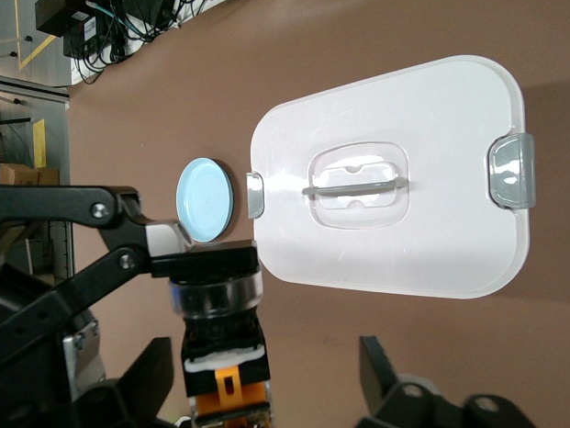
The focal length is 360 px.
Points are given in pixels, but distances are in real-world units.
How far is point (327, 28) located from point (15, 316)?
0.611 meters

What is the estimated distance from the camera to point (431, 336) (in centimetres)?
50.7

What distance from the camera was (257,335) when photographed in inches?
5.46

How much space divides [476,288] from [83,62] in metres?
1.247

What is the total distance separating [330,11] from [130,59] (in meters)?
0.651

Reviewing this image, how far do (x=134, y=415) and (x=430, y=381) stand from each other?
0.506m

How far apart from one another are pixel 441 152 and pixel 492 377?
0.321 meters

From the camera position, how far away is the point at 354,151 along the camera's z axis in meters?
0.408

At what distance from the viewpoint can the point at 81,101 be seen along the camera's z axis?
1193 millimetres

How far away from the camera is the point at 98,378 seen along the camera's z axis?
0.158 metres

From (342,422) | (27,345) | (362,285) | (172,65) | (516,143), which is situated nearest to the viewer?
(27,345)

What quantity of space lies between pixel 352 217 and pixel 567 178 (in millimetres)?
256

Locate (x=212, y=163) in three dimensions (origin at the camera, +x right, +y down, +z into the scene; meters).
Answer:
(-0.153, -0.107, 0.753)

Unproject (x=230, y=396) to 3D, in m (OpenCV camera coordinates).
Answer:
(-0.020, 0.069, 0.133)

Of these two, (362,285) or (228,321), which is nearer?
(228,321)

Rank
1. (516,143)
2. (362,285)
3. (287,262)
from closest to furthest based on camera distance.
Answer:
(516,143) → (362,285) → (287,262)

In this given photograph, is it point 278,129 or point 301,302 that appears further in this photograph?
point 301,302

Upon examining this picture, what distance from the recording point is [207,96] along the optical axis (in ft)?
2.598

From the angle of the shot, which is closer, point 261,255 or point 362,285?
point 362,285

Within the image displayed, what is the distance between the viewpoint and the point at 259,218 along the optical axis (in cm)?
49.9

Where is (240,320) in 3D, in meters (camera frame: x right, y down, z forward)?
(-0.017, 0.042, 0.140)

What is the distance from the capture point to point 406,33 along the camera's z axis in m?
0.517

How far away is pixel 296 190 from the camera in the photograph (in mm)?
460
